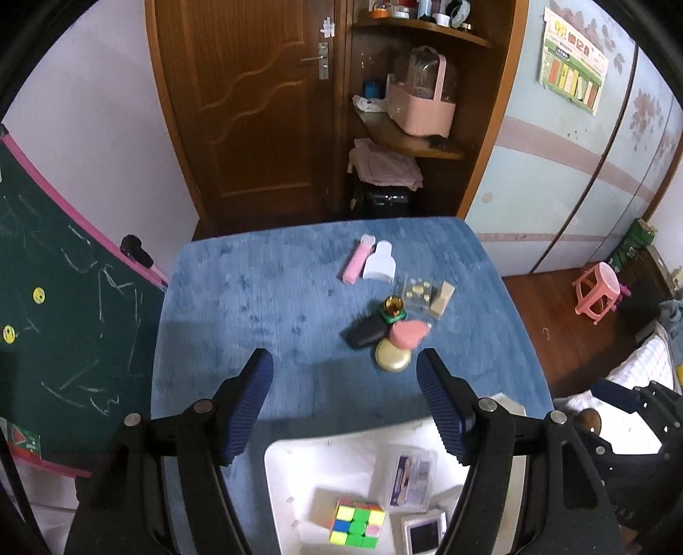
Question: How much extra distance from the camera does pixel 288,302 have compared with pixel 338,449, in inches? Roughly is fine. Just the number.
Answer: 5

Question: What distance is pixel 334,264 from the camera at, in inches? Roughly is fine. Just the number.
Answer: 18

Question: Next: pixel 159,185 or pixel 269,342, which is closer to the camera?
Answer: pixel 269,342

